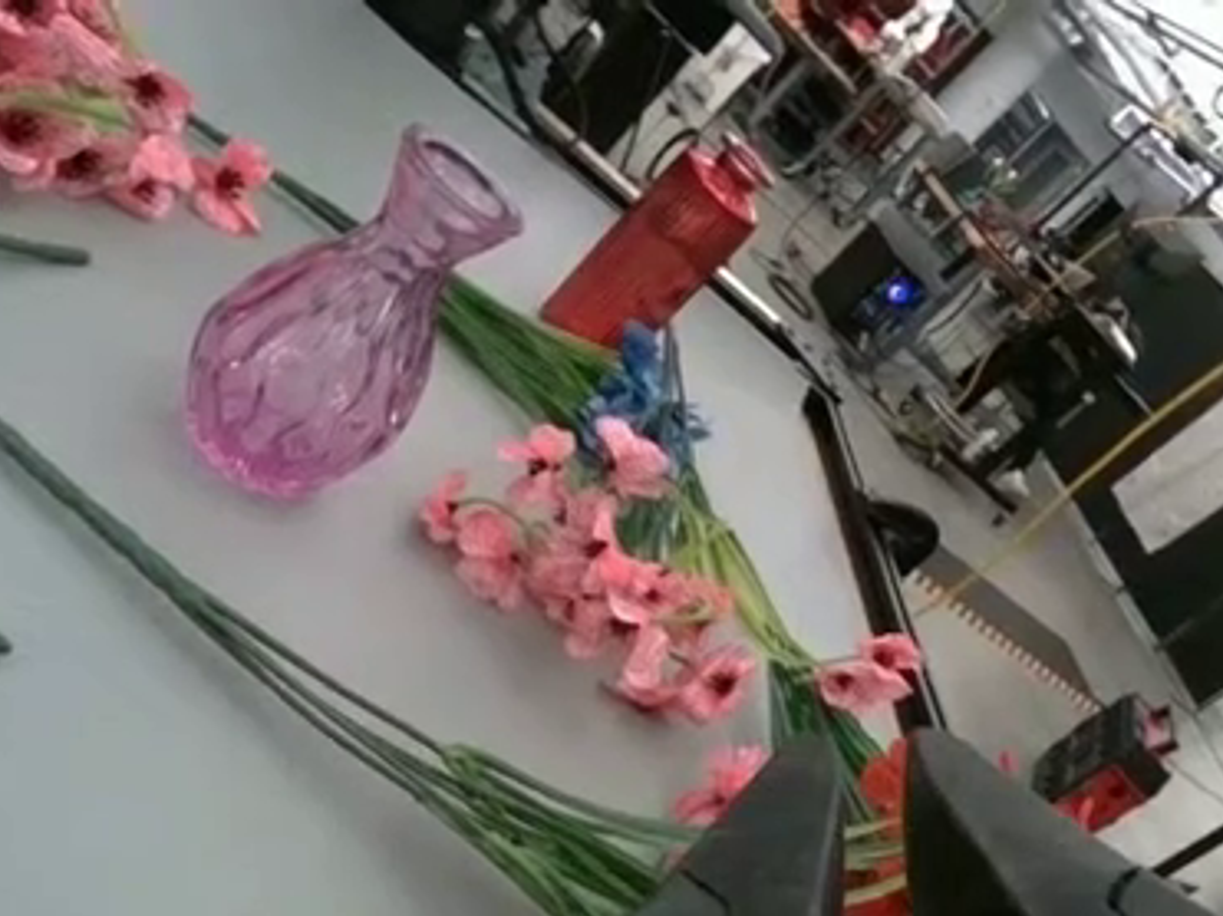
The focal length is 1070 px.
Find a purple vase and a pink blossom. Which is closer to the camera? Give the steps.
Purple vase: at (311, 350), depth ~ 29.0 cm
Pink blossom: at (232, 179), depth ~ 38.9 cm
Depths: 29.0 < 38.9
Closer: purple vase
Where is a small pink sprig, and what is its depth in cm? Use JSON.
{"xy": [24, 87], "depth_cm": 29.1}
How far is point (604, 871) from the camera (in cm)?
28.2
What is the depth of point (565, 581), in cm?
35.7
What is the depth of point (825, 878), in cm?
7.5
